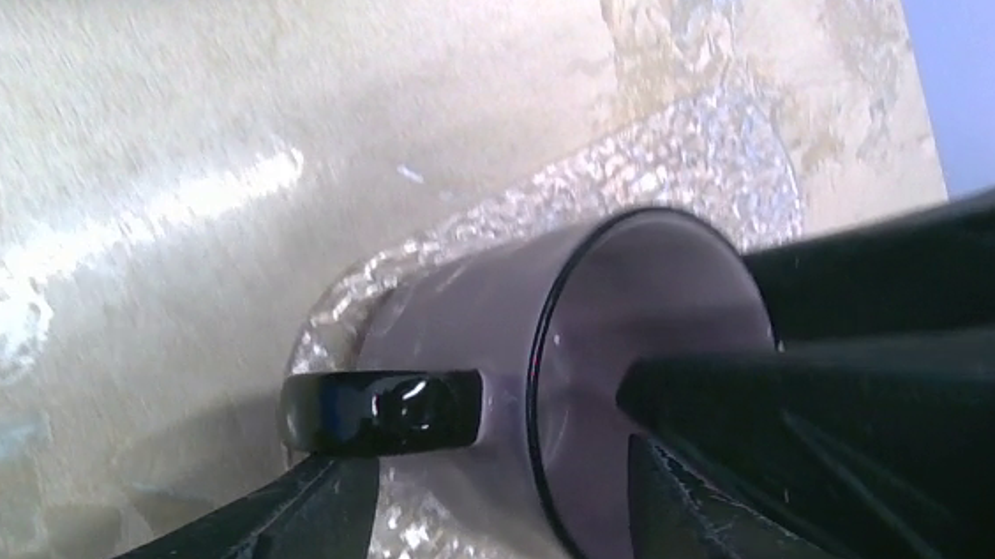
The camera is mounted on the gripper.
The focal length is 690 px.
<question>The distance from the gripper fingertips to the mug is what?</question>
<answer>2.2 cm.</answer>
